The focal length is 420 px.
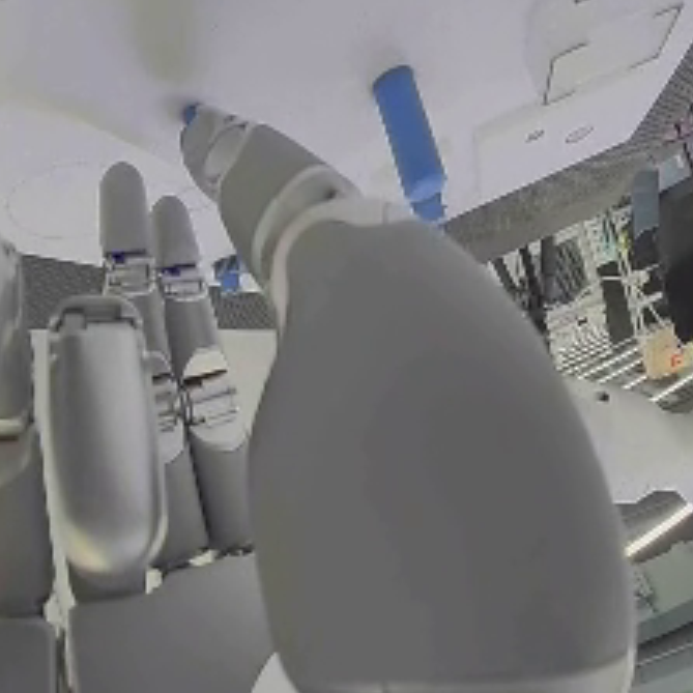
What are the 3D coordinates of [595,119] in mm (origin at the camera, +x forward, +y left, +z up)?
(258, -183, 124)

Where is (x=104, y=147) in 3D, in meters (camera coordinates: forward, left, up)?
(0.140, 0.096, 0.063)

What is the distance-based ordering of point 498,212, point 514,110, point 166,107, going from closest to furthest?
point 166,107
point 514,110
point 498,212

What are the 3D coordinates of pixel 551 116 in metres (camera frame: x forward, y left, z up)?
(0.226, -0.129, 0.108)

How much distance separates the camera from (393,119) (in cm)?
14.4

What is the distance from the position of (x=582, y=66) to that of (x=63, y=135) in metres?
0.22

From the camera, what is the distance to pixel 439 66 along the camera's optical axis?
0.542ft

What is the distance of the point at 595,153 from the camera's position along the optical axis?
334 millimetres

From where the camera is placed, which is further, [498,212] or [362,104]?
[498,212]

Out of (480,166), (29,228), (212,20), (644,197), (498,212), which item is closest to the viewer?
(212,20)

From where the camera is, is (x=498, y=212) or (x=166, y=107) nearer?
(x=166, y=107)

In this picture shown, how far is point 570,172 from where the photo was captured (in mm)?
382

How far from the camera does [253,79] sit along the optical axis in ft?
0.45

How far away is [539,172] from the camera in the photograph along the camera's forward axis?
33.9 cm

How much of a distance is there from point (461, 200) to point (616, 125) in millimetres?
142

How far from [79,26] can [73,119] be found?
0.04 metres

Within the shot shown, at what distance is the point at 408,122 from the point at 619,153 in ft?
1.23

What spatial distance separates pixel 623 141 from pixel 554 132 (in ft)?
0.48

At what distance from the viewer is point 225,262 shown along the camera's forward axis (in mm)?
290

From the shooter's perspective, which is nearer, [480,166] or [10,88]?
[10,88]

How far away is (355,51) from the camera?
14.1 centimetres

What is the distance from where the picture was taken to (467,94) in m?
0.19
